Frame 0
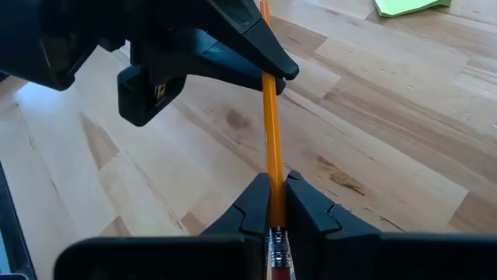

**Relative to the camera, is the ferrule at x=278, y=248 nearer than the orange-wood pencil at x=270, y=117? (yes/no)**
yes

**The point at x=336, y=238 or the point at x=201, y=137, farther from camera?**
the point at x=201, y=137

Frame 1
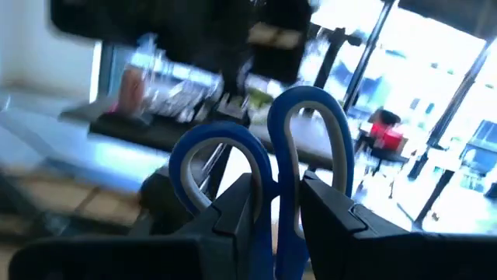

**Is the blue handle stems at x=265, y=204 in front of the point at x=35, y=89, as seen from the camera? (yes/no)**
yes

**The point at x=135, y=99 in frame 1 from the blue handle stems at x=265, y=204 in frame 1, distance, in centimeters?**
approximately 74.4 centimeters

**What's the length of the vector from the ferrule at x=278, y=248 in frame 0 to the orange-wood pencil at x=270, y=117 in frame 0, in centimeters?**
approximately 5.4 centimeters

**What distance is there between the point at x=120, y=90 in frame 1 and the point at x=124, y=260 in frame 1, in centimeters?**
approximately 80.8 centimeters

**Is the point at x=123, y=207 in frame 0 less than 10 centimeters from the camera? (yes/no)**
no

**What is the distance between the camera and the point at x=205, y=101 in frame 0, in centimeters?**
approximately 30.3 centimeters

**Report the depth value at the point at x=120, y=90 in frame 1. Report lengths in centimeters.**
approximately 73.3 centimeters

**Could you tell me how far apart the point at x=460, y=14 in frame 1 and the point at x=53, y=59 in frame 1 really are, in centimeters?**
approximately 487.6 centimeters

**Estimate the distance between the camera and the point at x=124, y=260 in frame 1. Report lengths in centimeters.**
approximately 3.5 centimeters

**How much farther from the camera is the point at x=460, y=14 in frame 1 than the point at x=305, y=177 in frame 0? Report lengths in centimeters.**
286.2 centimeters

